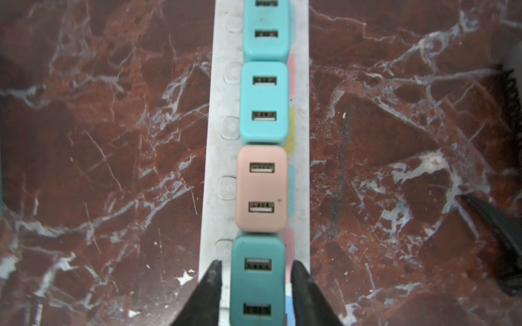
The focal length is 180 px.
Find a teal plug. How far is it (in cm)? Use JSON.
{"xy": [257, 282], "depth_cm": 8.4}
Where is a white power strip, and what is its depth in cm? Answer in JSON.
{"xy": [217, 157], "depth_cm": 13.8}
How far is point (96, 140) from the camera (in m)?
0.173
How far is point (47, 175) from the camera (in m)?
0.169
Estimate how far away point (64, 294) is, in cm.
15.7
